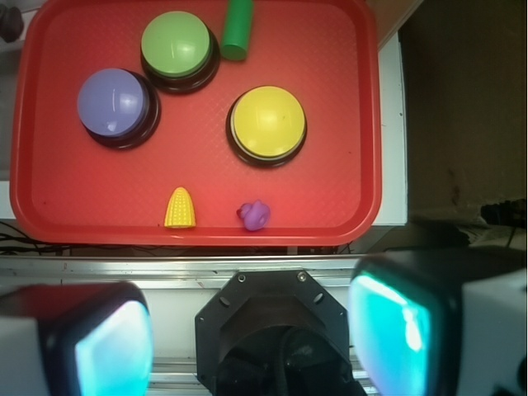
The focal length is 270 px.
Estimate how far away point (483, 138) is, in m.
0.291
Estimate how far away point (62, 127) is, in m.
0.295
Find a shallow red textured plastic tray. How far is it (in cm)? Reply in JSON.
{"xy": [346, 106], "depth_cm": 30.8}
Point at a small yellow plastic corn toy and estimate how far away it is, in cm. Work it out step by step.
Pixel: (179, 208)
Edge pixels: (179, 187), (179, 228)
Apparent size = 228 - 187 = 41 px
Real size ≈ 4.3 cm
Depth = focal length × real size / apparent size = 270 × 4.3 / 41 = 28.3 cm
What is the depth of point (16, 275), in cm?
28.6
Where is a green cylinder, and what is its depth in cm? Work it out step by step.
Pixel: (237, 29)
Edge pixels: (224, 27), (251, 31)
Apparent size = √((251 - 224)² + (31 - 27)²) = 27 px
Real size ≈ 2.9 cm
Depth = focal length × real size / apparent size = 270 × 2.9 / 27 = 29.0 cm
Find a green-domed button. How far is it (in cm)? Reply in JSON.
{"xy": [176, 46], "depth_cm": 26.7}
